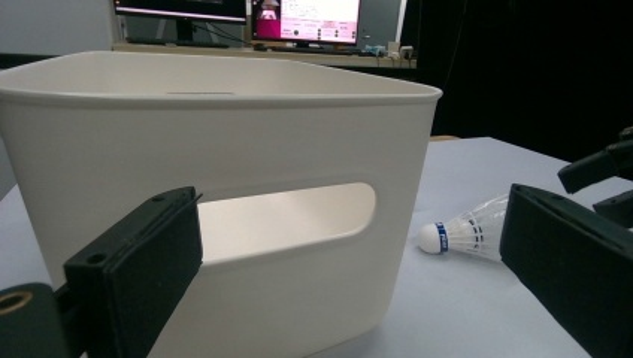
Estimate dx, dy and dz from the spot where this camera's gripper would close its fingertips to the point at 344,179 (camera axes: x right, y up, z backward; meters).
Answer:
(0.002, 0.007, -0.021)

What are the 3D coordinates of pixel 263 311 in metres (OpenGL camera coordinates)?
(-0.024, -0.060, -0.146)

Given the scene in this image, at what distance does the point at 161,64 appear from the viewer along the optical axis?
1.012 feet

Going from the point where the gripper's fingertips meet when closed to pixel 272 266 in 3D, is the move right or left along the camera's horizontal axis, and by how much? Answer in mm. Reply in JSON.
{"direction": "left", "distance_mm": 28}

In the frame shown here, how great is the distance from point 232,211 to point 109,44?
46.55 inches

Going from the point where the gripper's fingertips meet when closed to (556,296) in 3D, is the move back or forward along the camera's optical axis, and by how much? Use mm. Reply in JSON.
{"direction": "back", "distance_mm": 40}

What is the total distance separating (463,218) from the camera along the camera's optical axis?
28.6cm

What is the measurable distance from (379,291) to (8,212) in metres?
0.357

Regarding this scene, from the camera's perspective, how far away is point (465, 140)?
0.669m

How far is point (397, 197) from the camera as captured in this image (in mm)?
156

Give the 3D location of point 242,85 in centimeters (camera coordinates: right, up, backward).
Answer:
(-8.0, 10.0, -34.7)

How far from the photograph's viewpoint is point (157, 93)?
0.315 meters

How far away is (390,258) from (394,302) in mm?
73

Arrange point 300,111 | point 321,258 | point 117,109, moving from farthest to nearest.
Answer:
1. point 321,258
2. point 300,111
3. point 117,109

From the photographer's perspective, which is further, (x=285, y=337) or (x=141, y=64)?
(x=141, y=64)

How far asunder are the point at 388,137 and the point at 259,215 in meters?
0.208

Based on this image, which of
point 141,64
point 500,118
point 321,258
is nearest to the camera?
point 321,258

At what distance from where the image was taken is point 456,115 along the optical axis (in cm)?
149.2

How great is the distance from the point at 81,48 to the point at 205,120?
1362 millimetres

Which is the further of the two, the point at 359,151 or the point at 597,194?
the point at 597,194

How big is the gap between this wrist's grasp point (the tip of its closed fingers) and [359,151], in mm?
28

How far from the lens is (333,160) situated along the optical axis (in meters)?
0.129

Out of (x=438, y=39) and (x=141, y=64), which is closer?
(x=141, y=64)

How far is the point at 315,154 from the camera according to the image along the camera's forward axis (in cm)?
12.4

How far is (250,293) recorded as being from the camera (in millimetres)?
138

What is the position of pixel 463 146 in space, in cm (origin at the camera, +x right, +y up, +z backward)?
(28.5, 6.3, -62.8)

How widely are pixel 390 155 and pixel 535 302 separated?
190 millimetres
